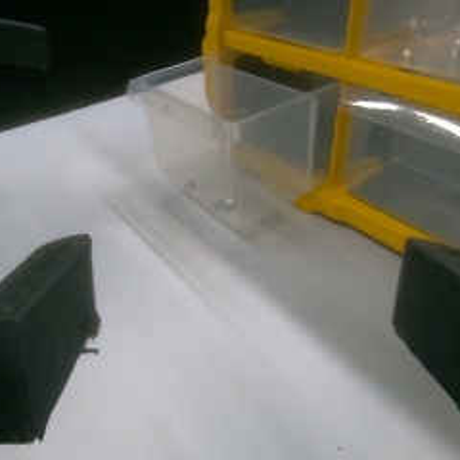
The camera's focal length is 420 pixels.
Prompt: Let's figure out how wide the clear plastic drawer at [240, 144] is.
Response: Around 13 cm

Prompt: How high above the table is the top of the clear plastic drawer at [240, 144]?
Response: Around 10 cm

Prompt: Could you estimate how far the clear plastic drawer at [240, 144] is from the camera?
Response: Around 24 cm

